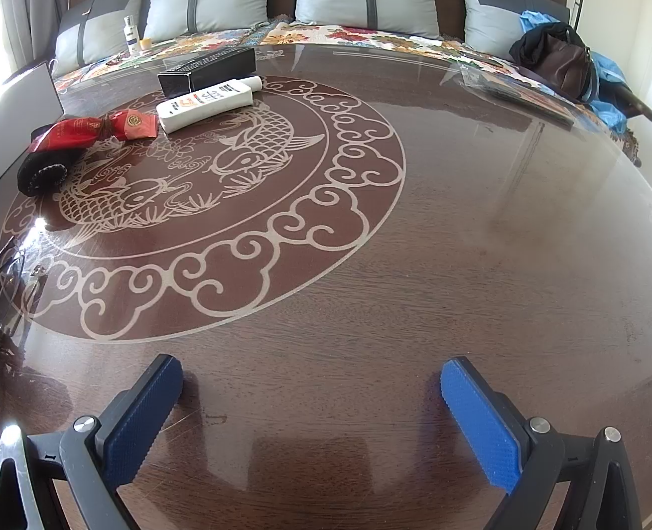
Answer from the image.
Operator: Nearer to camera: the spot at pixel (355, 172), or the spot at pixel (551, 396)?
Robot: The spot at pixel (551, 396)
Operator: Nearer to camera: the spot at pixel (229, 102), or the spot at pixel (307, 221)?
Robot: The spot at pixel (307, 221)
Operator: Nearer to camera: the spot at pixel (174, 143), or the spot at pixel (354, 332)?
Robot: The spot at pixel (354, 332)
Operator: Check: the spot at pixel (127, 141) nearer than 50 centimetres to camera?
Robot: Yes
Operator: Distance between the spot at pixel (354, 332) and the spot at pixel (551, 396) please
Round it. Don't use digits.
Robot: Ten centimetres
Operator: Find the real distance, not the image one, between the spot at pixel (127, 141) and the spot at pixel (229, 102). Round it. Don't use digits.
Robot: Ten centimetres
